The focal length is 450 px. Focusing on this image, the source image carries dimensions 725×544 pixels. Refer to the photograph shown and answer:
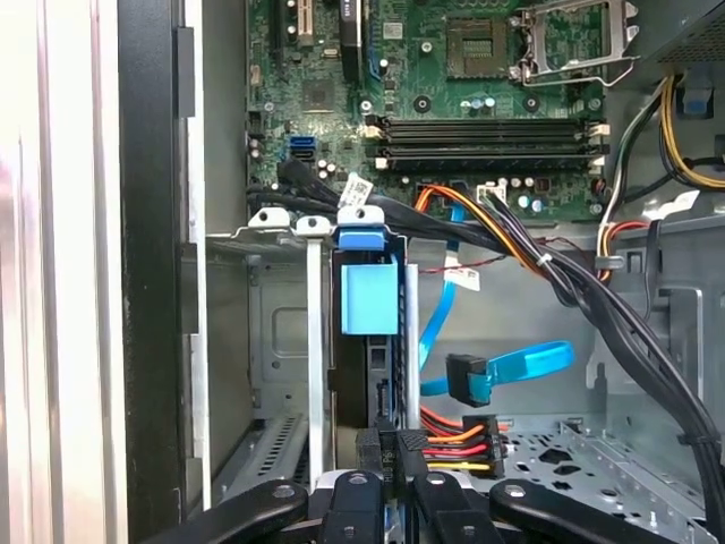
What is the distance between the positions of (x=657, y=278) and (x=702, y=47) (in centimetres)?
13.7

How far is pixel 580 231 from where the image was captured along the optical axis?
1.037 ft

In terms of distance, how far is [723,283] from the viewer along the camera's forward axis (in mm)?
207

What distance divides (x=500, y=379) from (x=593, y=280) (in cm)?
8.4

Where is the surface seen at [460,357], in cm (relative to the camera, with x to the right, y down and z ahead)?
(4.7, 3.8, 21.1)

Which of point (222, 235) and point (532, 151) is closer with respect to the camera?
point (222, 235)

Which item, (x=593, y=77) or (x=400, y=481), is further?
(x=593, y=77)

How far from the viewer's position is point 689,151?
0.316 metres

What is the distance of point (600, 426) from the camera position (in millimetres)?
319

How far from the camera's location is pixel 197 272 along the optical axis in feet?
0.520

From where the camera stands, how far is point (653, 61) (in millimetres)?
275

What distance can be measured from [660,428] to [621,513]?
0.074m

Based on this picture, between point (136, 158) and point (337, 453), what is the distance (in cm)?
13.0

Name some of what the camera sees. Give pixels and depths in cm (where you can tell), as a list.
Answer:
- disk (368, 297): 16.8 cm
- blue data cable (510, 365)
- red-yellow-black power plug (459, 445): 17.4 cm

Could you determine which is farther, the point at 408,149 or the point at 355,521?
the point at 408,149

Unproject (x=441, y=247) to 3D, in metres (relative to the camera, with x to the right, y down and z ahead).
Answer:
(0.049, -0.018, 0.271)

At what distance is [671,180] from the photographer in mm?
313

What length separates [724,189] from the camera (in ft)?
0.856
